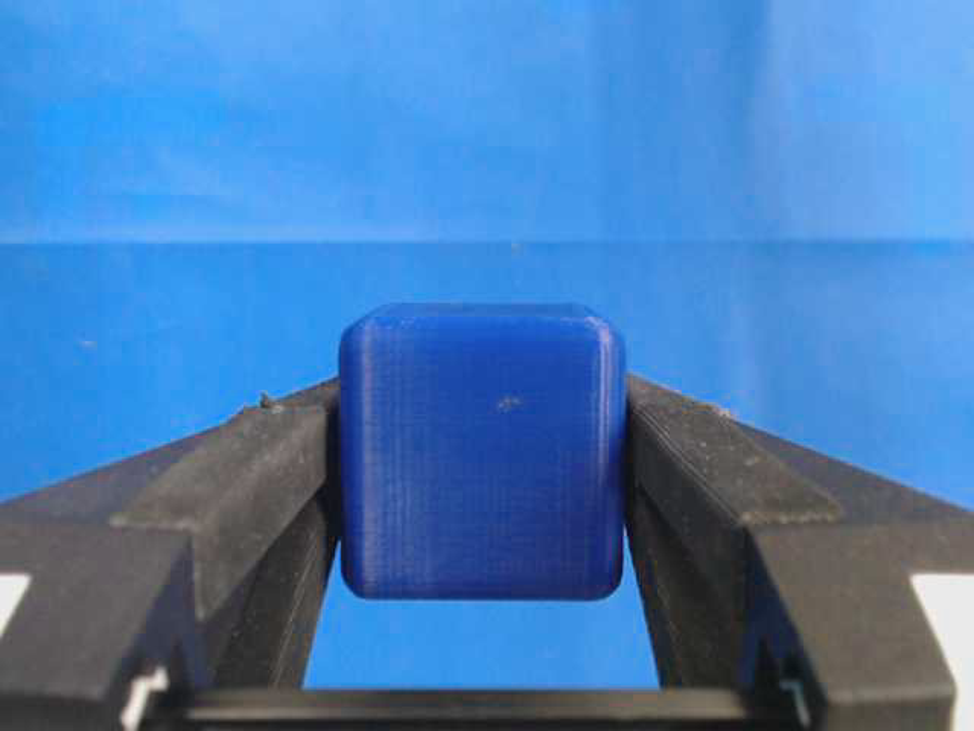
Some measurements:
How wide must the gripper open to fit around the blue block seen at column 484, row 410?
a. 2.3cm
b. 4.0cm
b
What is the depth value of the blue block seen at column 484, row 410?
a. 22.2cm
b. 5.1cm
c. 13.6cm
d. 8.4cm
c
